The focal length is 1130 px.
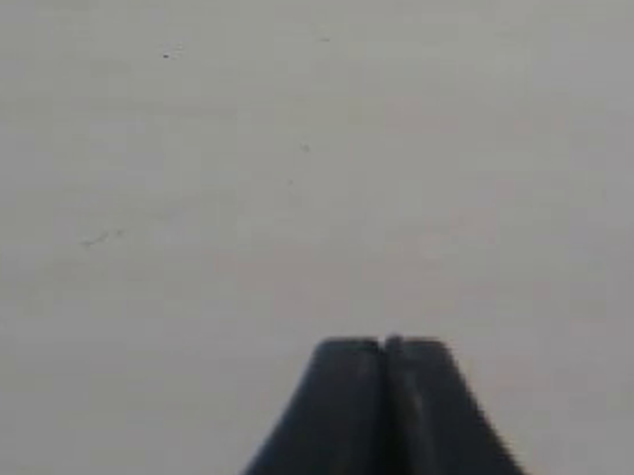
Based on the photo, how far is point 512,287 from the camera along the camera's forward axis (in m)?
0.377

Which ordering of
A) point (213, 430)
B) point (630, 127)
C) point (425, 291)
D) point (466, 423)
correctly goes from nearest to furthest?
point (466, 423)
point (213, 430)
point (425, 291)
point (630, 127)

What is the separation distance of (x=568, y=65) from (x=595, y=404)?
0.185m

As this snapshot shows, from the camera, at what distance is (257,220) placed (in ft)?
1.275

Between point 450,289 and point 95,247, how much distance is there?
116mm

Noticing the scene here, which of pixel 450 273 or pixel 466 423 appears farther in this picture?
pixel 450 273

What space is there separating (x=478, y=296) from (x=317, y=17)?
0.171 meters

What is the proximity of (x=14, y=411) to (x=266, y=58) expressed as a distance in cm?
19.1

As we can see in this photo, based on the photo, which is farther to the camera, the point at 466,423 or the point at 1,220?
the point at 1,220

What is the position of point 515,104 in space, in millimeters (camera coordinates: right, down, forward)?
(80, -54, 454)

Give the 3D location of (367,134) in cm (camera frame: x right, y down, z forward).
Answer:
(1.9, -3.9, 43.0)

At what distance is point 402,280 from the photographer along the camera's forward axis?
0.374 metres

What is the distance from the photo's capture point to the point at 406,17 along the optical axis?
0.495 m

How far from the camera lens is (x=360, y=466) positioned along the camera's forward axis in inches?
3.62

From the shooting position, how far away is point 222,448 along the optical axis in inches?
12.64

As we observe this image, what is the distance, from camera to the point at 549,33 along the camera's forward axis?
497 millimetres

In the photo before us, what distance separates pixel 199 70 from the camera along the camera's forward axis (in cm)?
44.8

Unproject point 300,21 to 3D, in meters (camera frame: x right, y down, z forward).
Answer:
(-0.007, -0.093, 0.483)

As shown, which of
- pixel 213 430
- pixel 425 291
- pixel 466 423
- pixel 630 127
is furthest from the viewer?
pixel 630 127

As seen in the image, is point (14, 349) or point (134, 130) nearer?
point (14, 349)

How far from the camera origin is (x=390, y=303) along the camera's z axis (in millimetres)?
366

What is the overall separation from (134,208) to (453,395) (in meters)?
0.293

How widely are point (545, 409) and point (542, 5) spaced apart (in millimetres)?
238
